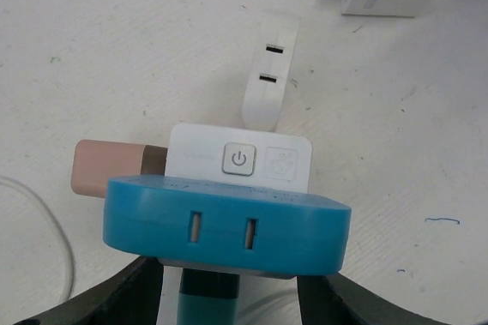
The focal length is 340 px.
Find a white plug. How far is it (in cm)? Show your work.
Location: (271, 69)
Endpoints: (251, 67), (287, 75)
Span in the image = sqrt((287 - 251)**2 + (75 - 67)**2) = 37 px
Real span ~ 1.5 cm
Distance = focal length * real span / span in the image = 340 * 1.5 / 37 = 13.8 cm
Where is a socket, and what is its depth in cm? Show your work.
Location: (237, 159)
Endpoints: (168, 148), (309, 165)
Span in the image = sqrt((309 - 168)**2 + (165 - 148)**2) = 142 px
Real span ~ 5.6 cm
Distance = focal length * real span / span in the image = 340 * 5.6 / 142 = 13.4 cm
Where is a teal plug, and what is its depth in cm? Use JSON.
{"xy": [204, 319], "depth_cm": 13.6}
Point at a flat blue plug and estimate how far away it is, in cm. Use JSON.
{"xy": [228, 232], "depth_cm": 8.6}
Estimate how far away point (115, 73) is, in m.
0.218
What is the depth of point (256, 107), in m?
0.141
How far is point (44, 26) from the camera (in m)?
0.219
